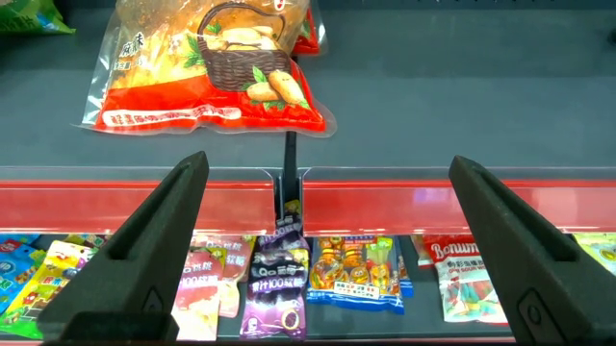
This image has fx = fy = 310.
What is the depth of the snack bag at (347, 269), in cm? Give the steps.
Actual size ≈ 15.5 cm
Endpoints: (312, 266), (398, 275)
Apparent size = √((398 - 312)² + (275 - 266)²) = 86 px
Distance from the camera = focal length · actual size / apparent size = 310 · 15.5 / 86 = 55.9 cm
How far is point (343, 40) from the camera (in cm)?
35.3
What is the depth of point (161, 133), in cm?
24.7
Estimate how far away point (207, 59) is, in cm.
22.6
